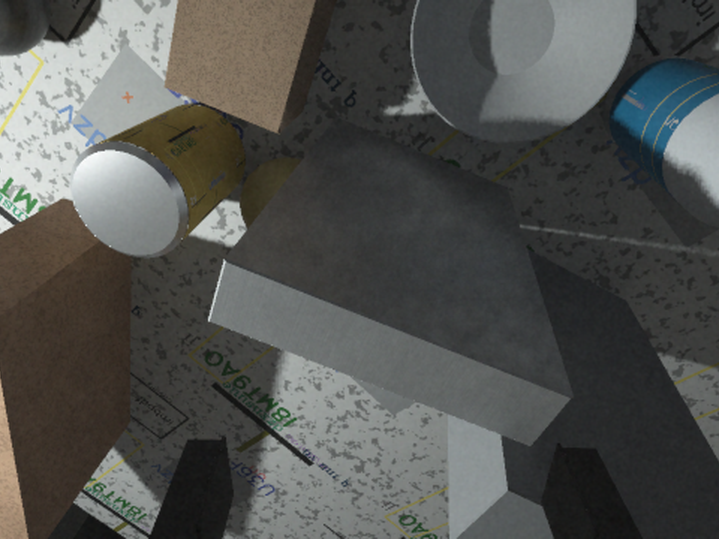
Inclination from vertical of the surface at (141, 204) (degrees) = 90
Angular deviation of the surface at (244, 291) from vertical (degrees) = 90
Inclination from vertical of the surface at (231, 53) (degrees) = 90
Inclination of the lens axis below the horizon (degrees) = 60
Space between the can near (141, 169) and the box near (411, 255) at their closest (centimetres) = 6
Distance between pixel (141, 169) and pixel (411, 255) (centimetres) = 16
